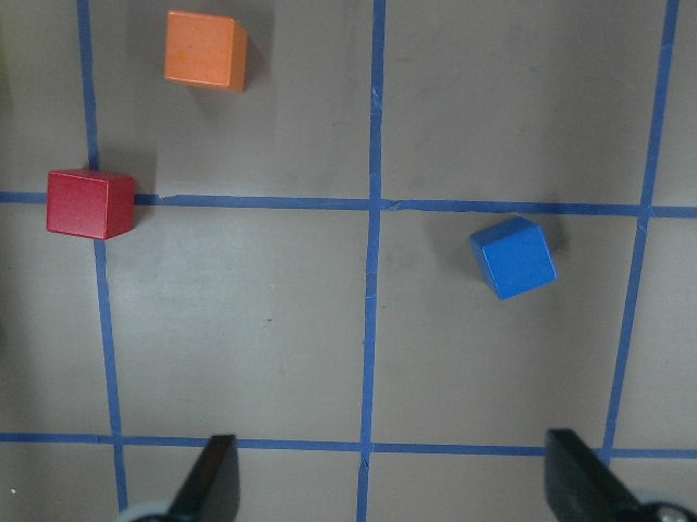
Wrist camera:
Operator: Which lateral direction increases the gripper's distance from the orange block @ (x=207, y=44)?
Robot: right
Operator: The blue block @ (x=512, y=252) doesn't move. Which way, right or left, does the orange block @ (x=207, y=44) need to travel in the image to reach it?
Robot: right
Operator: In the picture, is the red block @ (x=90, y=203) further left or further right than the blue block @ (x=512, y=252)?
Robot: left
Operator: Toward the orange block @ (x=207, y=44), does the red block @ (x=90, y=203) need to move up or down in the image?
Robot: up
